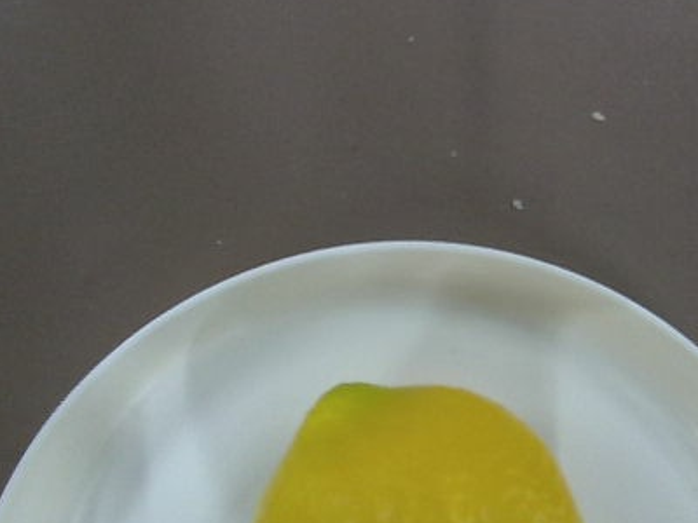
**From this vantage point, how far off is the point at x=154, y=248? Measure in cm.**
Looks like 18.9 centimeters.

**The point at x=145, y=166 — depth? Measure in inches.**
It's 7.4 inches away.

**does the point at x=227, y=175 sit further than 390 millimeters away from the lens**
no

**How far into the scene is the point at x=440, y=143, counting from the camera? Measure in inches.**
Approximately 7.3 inches.

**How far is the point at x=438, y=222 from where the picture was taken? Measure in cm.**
It's roughly 18.6 centimeters from the lens.

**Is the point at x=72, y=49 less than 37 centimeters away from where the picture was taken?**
yes

